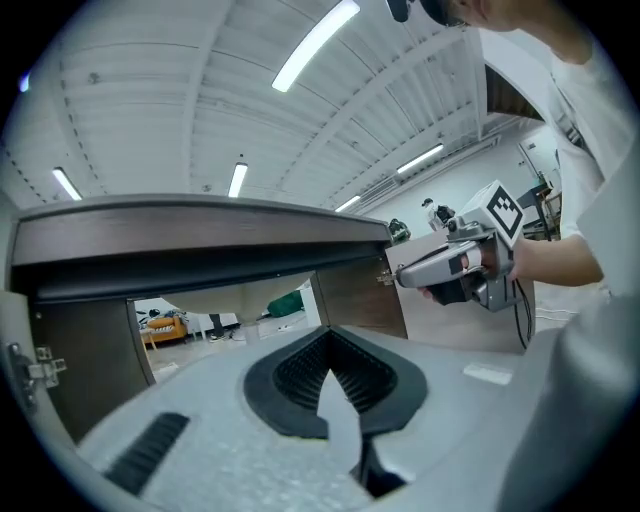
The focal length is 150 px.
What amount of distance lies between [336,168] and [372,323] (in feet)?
11.430

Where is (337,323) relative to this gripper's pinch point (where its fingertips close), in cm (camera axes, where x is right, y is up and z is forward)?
(5.1, -27.2, 54.4)

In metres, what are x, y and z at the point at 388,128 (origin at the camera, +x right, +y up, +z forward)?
(1.201, 2.344, 2.248)

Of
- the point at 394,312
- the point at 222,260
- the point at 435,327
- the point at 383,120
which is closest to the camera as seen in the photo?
the point at 222,260

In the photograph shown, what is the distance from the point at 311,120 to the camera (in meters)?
1.886

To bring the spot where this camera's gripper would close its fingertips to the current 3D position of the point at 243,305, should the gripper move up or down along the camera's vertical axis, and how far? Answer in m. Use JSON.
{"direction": "down", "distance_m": 0.057}

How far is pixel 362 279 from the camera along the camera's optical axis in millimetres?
537

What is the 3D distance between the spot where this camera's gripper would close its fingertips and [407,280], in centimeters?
11.9

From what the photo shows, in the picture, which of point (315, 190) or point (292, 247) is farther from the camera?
point (315, 190)

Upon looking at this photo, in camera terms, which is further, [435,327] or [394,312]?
[394,312]

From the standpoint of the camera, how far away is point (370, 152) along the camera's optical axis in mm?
2871

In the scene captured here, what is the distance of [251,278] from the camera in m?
0.178

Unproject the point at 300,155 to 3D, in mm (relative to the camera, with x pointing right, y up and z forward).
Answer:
(-459, 1845, 2562)

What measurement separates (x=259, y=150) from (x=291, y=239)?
2819 mm

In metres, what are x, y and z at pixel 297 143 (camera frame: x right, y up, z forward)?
(-0.472, 1.897, 2.270)

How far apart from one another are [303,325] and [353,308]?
2.023 meters

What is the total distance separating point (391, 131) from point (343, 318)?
11.040ft

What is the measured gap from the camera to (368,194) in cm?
439.0

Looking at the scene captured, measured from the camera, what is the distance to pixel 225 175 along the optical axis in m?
2.411

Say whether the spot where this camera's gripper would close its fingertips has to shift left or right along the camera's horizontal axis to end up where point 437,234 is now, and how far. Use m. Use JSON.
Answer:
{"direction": "right", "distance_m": 0.278}

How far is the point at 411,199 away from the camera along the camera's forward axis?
406.3 centimetres

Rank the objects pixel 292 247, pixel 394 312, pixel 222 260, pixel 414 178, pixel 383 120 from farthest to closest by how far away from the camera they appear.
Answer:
1. pixel 414 178
2. pixel 383 120
3. pixel 394 312
4. pixel 292 247
5. pixel 222 260

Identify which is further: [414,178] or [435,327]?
[414,178]

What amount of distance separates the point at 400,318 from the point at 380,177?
443.2 centimetres

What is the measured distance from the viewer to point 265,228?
18.2 centimetres

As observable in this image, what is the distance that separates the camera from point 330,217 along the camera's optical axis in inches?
10.81

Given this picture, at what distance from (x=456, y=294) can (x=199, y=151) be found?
310.8cm
